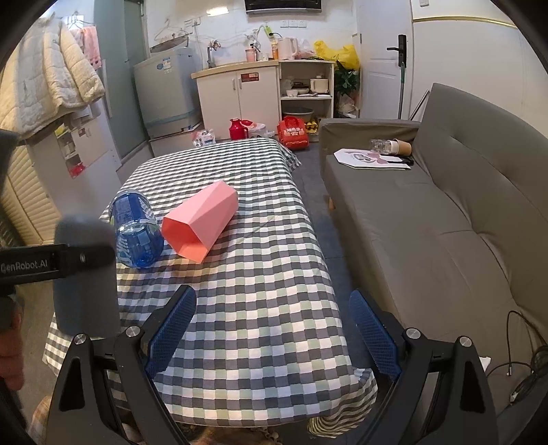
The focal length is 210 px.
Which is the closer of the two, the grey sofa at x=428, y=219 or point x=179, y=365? Point x=179, y=365.
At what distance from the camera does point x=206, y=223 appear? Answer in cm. About 21.9 cm.
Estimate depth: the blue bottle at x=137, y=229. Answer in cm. About 20.4 cm.
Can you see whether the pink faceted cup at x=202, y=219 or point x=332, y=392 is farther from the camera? The pink faceted cup at x=202, y=219.
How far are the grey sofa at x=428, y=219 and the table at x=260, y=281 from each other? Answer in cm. About 63.5 cm.
